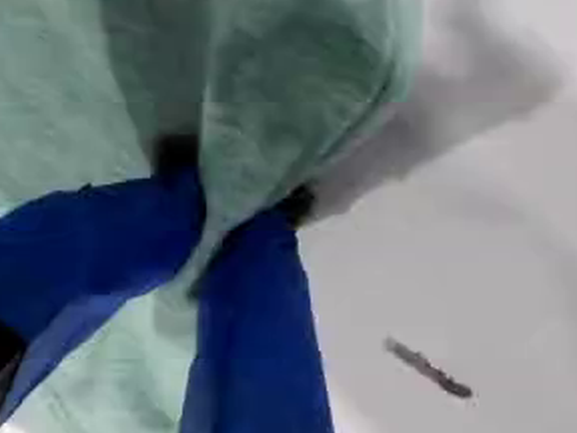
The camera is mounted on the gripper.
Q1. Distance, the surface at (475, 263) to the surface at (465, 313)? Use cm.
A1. 1.1 centimeters

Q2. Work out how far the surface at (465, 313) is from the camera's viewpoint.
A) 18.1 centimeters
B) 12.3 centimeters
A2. A)

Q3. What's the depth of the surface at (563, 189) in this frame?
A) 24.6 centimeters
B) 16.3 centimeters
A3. B)

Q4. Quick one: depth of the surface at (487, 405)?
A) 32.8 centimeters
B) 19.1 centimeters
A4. B)

